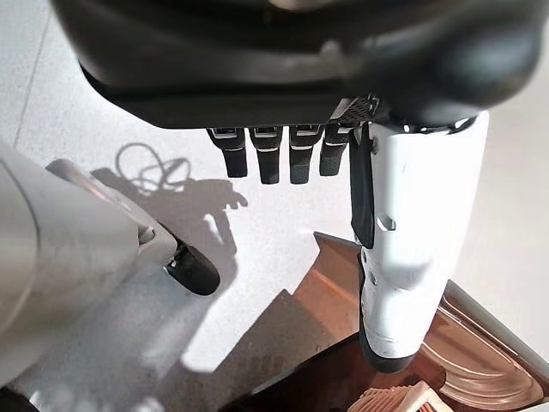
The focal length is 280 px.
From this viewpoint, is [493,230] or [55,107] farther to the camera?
[493,230]

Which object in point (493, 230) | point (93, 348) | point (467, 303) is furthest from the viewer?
point (493, 230)

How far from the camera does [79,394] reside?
0.465m

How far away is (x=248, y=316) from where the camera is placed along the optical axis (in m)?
0.563

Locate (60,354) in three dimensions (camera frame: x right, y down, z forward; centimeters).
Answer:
(-36.7, 25.3, 46.1)

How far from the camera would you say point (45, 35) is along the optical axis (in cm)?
48.6

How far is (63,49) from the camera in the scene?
1.626 feet

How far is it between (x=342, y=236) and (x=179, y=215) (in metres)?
0.358

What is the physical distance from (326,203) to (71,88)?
0.536 m

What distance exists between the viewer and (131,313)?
1.634 feet

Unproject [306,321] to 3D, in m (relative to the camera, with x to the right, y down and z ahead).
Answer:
(0.053, 0.257, 0.601)

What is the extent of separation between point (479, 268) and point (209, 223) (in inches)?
30.61

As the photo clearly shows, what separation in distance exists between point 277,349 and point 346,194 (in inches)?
14.44

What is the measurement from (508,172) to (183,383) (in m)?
1.062

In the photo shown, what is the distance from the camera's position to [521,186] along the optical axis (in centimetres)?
90.4

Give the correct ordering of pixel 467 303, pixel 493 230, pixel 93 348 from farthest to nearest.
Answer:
1. pixel 493 230
2. pixel 93 348
3. pixel 467 303

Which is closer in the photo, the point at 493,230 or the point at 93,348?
the point at 93,348

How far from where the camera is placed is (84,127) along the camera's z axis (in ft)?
1.632

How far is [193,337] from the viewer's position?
0.527m

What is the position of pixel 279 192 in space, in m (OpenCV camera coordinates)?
(-0.006, -0.020, 0.603)

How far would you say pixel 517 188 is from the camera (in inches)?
35.30

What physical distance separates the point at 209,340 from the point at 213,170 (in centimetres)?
33.0
